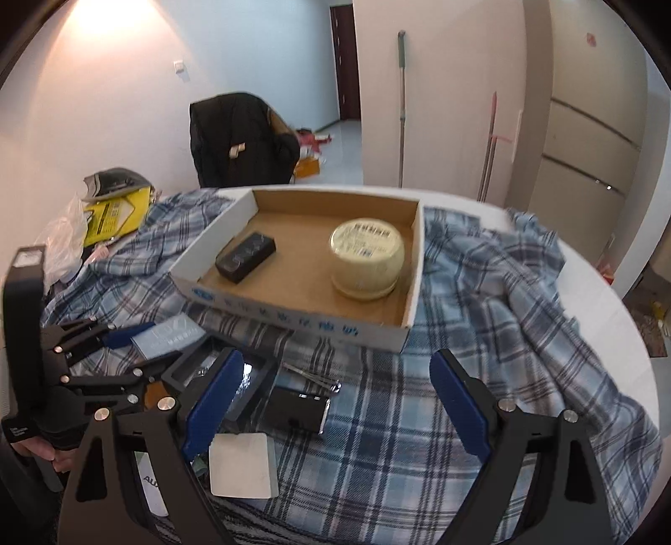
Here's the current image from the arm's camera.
how far point (x=165, y=354) from point (x=421, y=128)
Give it in millimeters. Answer in JSON. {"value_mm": 1543}
Which is closer: point (x=165, y=354), point (x=148, y=126)? Answer in JSON. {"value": "point (x=165, y=354)"}
Estimate the camera's range to point (x=347, y=258). Give it in millimeters. Answer in JSON. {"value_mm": 219}
If I'm looking through this camera, how far away is point (x=421, y=128), in millimeters? Answer in JSON. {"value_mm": 1228}
Can you tell how far point (x=259, y=443) is from the camera, in millimeters? Answer in JSON. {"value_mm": 143}
In this image, which is closer: point (x=258, y=203) or point (x=246, y=442)? Answer in JSON. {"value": "point (x=246, y=442)"}
If I drew a straight line from point (x=246, y=442) to point (x=258, y=203), how long would it be, in millimeters? Answer in JSON. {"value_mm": 318}
